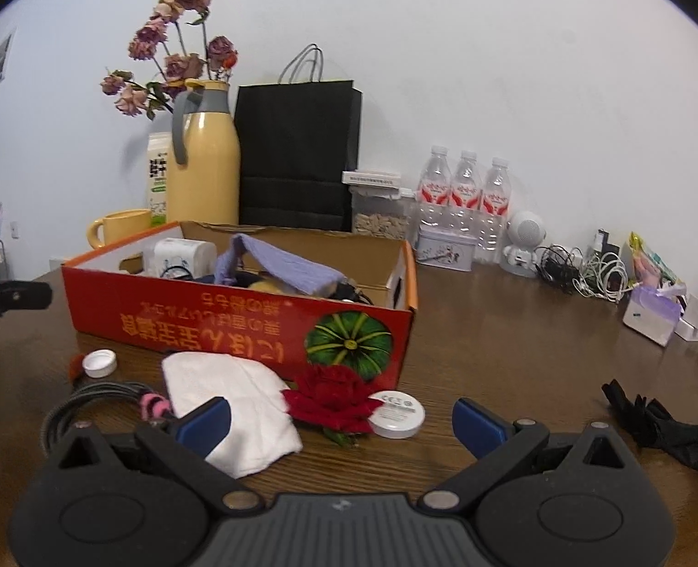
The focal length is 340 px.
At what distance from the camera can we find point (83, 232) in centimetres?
91.1

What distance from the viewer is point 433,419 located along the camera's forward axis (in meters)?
0.217

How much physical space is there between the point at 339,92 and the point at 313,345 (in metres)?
0.511

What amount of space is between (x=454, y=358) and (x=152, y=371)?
26.4 centimetres

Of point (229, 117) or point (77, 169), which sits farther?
point (77, 169)

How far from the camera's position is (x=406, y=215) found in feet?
1.956

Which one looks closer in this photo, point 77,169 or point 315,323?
point 315,323

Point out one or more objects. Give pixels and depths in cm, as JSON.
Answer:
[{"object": "orange cardboard box", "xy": [231, 318], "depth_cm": 22.8}, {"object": "round white tin", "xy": [396, 412], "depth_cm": 20.9}, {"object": "counter", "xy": [502, 356], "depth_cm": 31.2}, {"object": "white bottle cap", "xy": [100, 362], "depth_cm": 21.5}, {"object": "wipes pack", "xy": [183, 255], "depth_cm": 34.0}, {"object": "purple cloth", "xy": [287, 265], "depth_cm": 27.1}]

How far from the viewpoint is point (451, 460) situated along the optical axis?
18.1 centimetres

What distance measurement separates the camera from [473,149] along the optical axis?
2.117ft

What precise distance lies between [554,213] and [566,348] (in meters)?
0.431

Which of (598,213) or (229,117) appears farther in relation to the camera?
(598,213)

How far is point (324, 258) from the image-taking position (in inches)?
17.40

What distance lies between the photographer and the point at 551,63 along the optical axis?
1.761 ft

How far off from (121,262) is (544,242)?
0.775 metres

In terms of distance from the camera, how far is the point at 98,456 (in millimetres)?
56

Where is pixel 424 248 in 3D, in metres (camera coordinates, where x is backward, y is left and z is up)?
(-0.594, -0.133, 0.064)

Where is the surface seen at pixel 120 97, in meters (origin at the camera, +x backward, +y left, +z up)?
(-0.501, 0.457, 0.396)
